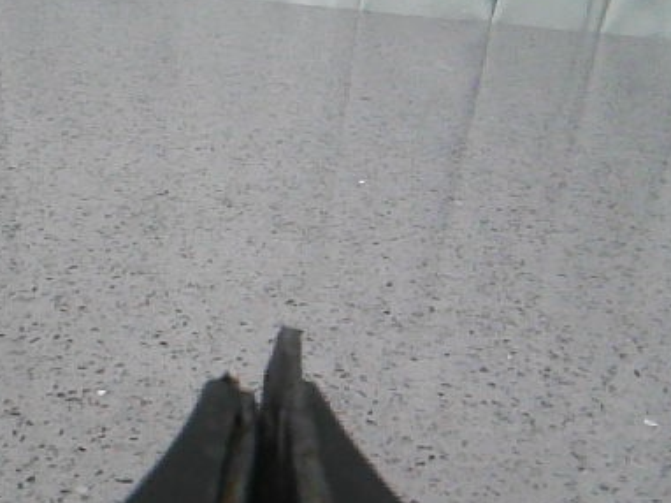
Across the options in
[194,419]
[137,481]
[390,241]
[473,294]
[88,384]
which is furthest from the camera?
[390,241]

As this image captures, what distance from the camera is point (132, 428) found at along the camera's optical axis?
0.225 metres

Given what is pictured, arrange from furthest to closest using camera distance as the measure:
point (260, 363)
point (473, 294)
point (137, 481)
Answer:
point (473, 294) > point (260, 363) > point (137, 481)

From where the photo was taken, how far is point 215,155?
40.7 centimetres

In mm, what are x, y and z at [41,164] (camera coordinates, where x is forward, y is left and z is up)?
(371, 129, 38)

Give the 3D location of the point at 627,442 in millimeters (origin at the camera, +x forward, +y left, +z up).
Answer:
(251, -82, -53)

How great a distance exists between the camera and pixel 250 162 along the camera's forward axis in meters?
0.403

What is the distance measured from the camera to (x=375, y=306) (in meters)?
0.299

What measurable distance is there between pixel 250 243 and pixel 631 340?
13.9cm

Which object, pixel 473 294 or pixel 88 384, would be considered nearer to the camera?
pixel 88 384

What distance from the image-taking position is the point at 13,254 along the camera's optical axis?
29.8 centimetres

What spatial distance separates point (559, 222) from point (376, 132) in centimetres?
12.0

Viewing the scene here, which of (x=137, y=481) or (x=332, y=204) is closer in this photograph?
(x=137, y=481)

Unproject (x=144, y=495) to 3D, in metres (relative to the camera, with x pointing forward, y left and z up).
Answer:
(0.085, 0.019, -0.024)

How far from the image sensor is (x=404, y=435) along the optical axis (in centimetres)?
23.9

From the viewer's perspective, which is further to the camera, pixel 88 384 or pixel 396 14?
pixel 396 14

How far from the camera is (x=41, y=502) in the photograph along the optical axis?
0.198 m

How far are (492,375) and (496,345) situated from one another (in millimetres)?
18

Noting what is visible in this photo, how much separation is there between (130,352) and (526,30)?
1.886 ft

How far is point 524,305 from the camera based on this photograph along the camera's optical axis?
0.314 metres

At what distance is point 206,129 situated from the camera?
43.7cm

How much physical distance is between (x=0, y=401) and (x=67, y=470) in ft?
0.112

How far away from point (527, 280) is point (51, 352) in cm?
17.6
